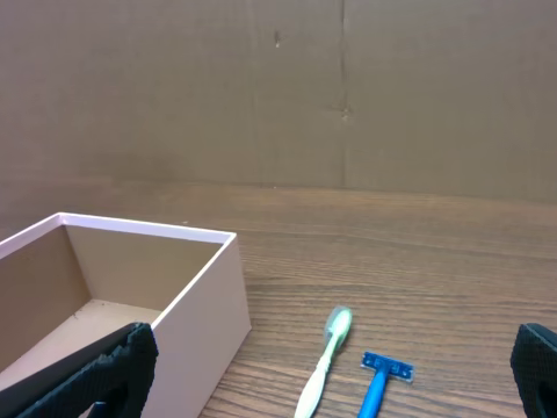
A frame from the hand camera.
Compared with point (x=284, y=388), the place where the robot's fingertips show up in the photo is higher.
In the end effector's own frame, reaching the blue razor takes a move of 45 mm to the right, 167 mm down and 147 mm forward.
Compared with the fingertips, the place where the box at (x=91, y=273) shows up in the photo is higher.
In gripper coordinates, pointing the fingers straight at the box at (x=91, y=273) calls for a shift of 244 mm to the left and 148 mm down.
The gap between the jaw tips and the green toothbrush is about 251 mm.
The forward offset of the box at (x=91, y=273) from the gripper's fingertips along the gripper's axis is 245 mm.
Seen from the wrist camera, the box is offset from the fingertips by 244 mm to the left.
